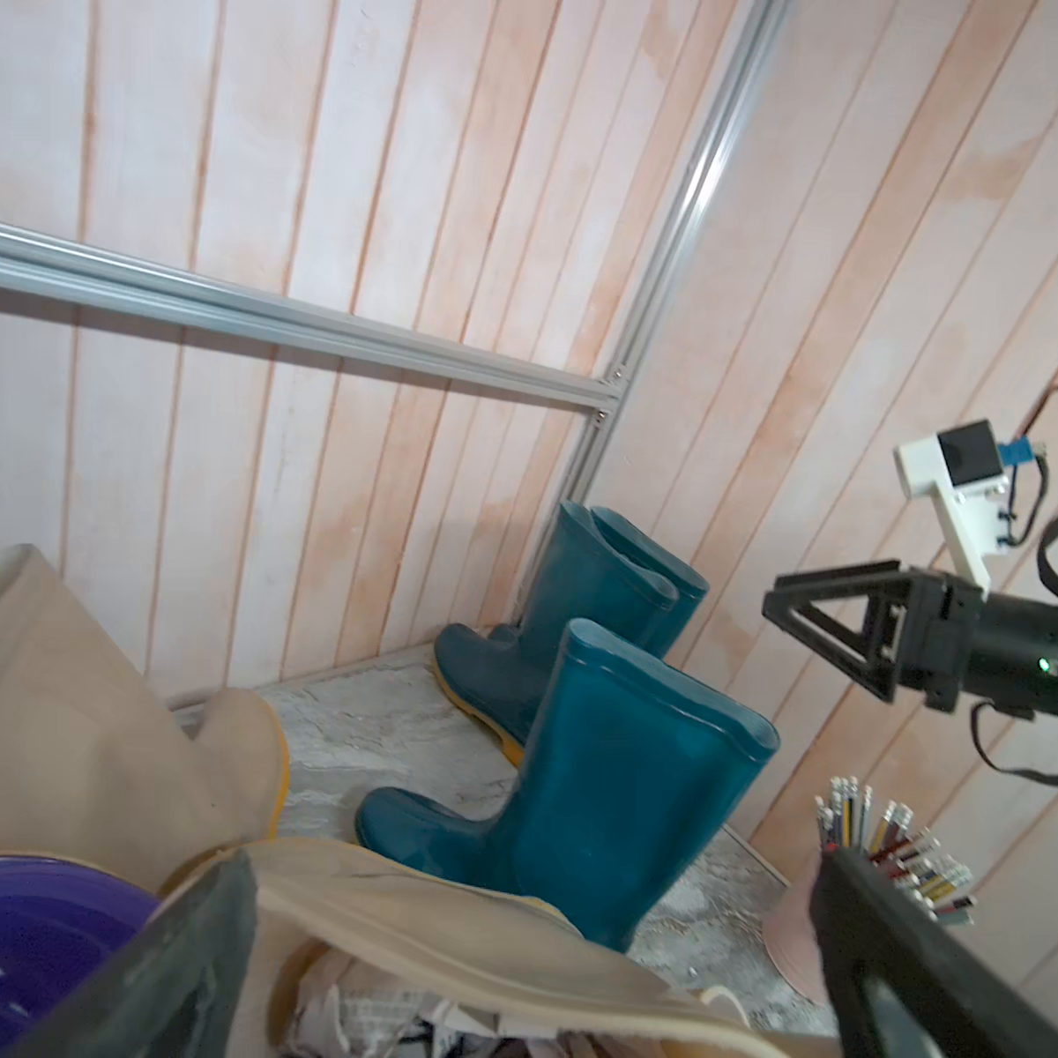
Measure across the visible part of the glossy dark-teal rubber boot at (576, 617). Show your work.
True span ~ 27.8 cm
Endpoints: (479, 721), (649, 539)
Span in pixels = sqrt((649 - 479)**2 + (721 - 539)**2) = 249 px
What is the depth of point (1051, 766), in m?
0.600
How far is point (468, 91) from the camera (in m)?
0.525
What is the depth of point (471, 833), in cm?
48.2
